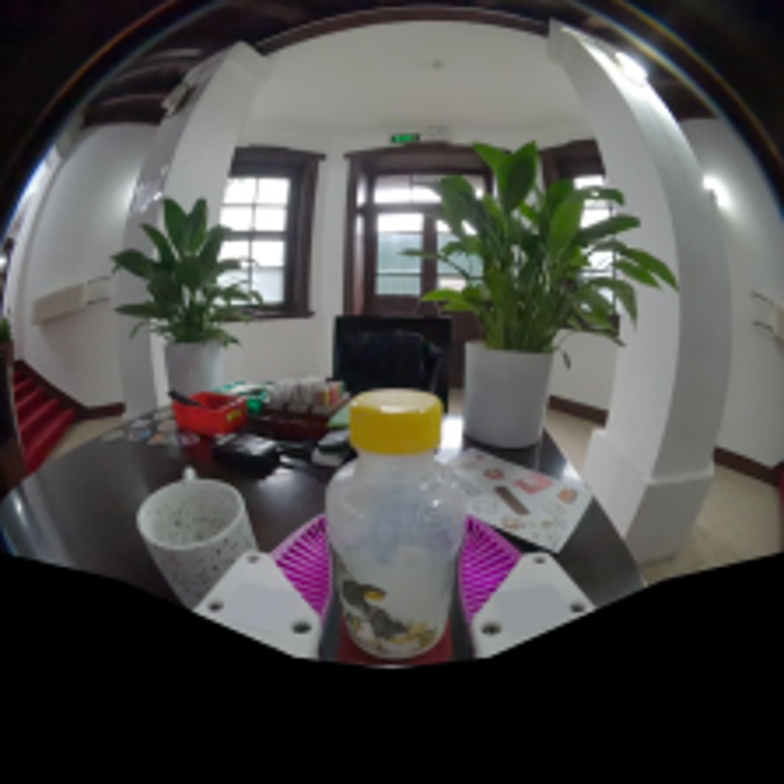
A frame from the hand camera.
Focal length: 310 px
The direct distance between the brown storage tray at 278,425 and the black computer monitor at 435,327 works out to 71.3 centimetres.
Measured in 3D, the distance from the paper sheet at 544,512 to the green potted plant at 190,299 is 76.1 centimetres.
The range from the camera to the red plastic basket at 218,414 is 46.4 centimetres.
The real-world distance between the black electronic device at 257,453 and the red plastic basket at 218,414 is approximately 14.1 centimetres.
